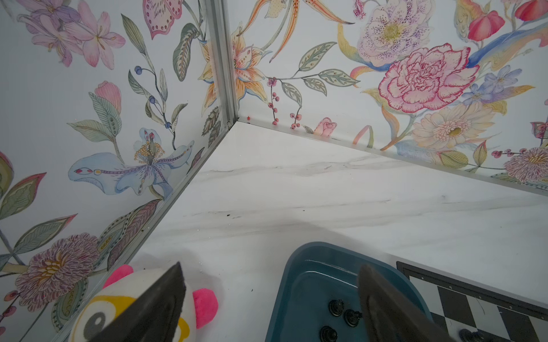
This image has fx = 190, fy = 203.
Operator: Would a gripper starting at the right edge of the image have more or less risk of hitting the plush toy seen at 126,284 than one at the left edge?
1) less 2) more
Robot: 1)
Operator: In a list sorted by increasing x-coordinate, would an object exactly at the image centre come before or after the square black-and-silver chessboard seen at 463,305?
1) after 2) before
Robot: 2)
